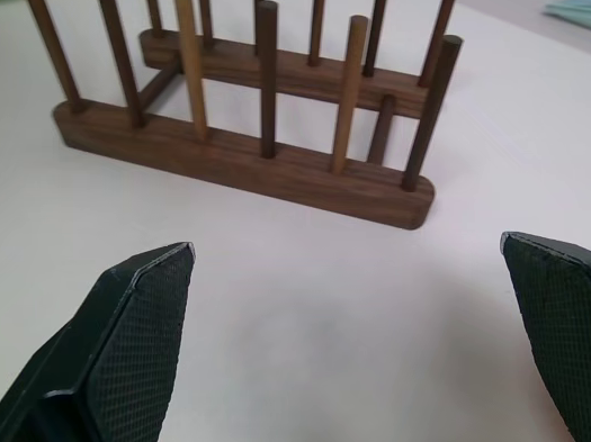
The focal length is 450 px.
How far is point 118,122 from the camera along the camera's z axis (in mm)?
233

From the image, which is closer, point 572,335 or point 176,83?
point 572,335

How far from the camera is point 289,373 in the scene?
16.7 cm

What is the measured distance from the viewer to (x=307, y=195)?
217 millimetres

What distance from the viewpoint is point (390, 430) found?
0.155m

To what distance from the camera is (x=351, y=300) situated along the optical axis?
18.9 cm

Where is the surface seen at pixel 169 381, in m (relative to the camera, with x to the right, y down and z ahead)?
(-0.025, 0.031, 0.086)

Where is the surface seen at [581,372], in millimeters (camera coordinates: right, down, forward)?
(48, 26, 72)

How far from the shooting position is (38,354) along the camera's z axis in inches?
2.46

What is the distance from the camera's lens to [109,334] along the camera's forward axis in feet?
0.209

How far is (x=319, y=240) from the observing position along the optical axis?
0.693 feet

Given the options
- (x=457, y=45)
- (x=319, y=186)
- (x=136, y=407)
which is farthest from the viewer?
(x=319, y=186)

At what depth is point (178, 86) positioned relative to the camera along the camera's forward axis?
282 millimetres

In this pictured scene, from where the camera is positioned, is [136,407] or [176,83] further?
[176,83]

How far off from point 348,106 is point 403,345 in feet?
0.327

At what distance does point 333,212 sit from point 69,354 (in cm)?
16.8

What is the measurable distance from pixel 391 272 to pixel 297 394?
0.227ft

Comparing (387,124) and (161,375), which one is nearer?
(161,375)

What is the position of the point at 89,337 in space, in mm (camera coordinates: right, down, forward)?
(-29, 17, 63)

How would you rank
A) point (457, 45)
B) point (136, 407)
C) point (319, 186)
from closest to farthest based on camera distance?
point (136, 407), point (457, 45), point (319, 186)

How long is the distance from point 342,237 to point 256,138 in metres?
0.067

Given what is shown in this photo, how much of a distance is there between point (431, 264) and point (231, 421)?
0.109 metres

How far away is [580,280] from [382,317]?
0.115 metres
